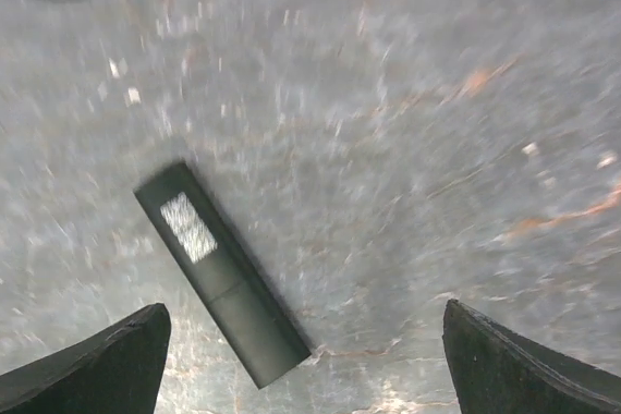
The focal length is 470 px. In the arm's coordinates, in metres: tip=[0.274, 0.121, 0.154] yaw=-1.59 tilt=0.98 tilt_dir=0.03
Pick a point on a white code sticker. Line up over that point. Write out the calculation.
White code sticker: at (178, 211)
Where the gripper would land: (326, 309)
Error right in the picture ≈ -0.094 m
Error up in the picture ≈ 0.063 m
Picture right, in the arm's axes = (cos(yaw), sin(yaw)) = (cos(-1.59), sin(-1.59)) = (-0.019, -1.000)
Picture up, in the arm's axes = (-sin(yaw), cos(yaw)) = (1.000, -0.019)
Move = error right × picture right + error up × picture up = -0.094 × (-0.019, -1.000) + 0.063 × (1.000, -0.019) = (0.065, 0.093) m
New position = tip + move = (0.274, 0.121) + (0.065, 0.093) = (0.339, 0.214) m
Length of the move = √(0.065² + 0.093²) = 0.113 m
Already lined up (within 0.02 m)? 0.113 ≥ 0.02, so no
